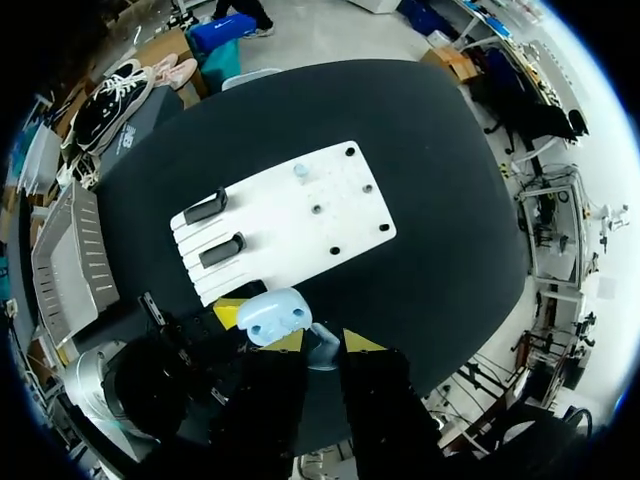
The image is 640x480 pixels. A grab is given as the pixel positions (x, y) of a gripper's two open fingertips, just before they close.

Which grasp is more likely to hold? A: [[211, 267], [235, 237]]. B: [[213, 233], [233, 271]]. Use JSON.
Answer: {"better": "B", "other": "too_narrow"}

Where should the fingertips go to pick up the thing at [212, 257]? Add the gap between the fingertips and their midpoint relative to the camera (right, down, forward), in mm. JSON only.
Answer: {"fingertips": [[220, 236], [233, 265]], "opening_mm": 43, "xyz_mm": [-127, 0, 254]}

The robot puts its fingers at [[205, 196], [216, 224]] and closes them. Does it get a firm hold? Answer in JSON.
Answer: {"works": true}

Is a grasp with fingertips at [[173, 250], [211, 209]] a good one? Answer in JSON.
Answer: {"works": false, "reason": "finger_hits_object"}

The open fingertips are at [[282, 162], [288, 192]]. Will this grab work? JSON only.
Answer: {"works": false, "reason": "slips"}

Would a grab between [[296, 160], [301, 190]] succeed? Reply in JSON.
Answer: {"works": true}

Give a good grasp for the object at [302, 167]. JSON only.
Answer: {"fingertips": [[286, 172], [314, 177]]}

